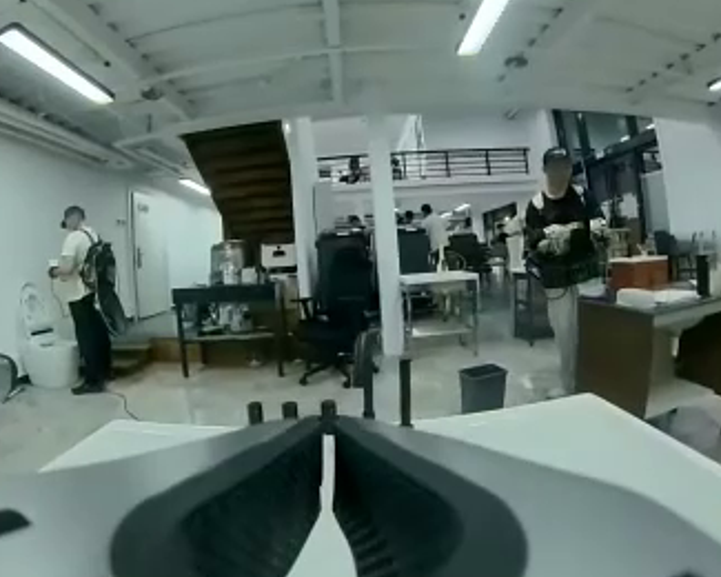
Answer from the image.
Operator: Relative to the camera, is point 427,265 nearer than point 260,89? True or false?
Robot: false
Operator: Relative to the camera, is point 140,371 nearer than point 582,274? True or false?
Robot: false
Operator: How much is the distance from point 582,274 to point 449,61?
Robot: 8.0 ft
Operator: Please tell me the depth of point 449,61 as seen from the camera.
Robot: 9.4 ft
Operator: Distance, point 140,371 to point 260,89?
Robot: 10.7 ft
Operator: What depth would a depth sensor at the camera report for point 287,318?
Robot: 11.4 ft
Operator: Along the viewing direction, how far away is point 451,353?
Robot: 10.9 ft
